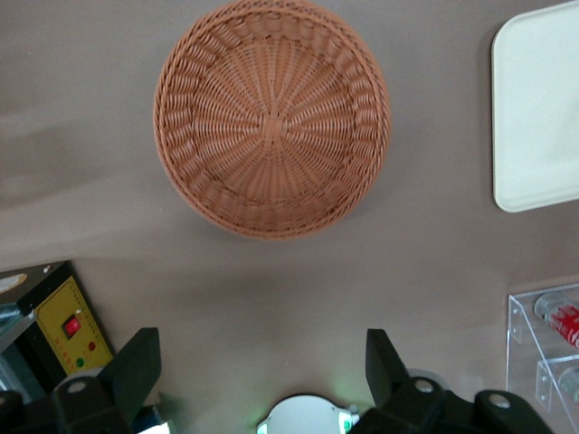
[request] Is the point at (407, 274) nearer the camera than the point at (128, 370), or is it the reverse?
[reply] the point at (128, 370)
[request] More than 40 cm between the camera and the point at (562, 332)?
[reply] yes
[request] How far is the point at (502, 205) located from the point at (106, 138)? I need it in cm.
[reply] ~58.4 cm
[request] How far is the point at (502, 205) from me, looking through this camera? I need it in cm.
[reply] ~52.4 cm
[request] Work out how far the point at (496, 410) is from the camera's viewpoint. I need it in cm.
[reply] ~9.1 cm
